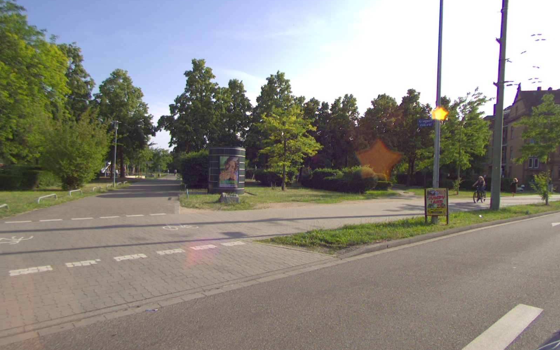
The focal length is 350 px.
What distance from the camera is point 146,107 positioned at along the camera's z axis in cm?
4530

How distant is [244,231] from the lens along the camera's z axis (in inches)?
330

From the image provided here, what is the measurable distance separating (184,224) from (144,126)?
125 ft

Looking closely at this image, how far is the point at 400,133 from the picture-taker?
1873 inches

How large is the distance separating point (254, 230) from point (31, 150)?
2188cm

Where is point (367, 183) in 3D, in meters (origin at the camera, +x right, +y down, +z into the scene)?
(6.94, 0.68, 27.93)

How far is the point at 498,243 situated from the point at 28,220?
11.4 metres

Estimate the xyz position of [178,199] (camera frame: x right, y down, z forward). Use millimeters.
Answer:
(-4496, 1057, 15245)

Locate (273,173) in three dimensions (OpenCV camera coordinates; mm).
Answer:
(-662, -160, 34560)

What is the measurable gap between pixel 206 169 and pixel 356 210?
13.3 m

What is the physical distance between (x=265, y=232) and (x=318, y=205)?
22.6ft

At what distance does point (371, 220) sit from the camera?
11073 mm

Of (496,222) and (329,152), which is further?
(329,152)

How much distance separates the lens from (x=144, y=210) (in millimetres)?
11022

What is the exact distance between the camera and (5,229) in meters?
7.05

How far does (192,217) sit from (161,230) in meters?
2.05

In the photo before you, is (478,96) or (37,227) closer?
(37,227)

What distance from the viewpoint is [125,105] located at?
38704 millimetres

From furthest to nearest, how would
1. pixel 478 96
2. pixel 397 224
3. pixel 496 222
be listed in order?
pixel 478 96, pixel 496 222, pixel 397 224

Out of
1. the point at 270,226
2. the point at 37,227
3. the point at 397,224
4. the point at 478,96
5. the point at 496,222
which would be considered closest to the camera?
the point at 37,227

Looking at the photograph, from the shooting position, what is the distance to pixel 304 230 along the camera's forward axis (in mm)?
8873

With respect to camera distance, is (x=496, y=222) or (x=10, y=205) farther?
(x=496, y=222)

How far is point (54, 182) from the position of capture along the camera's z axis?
81.2 feet
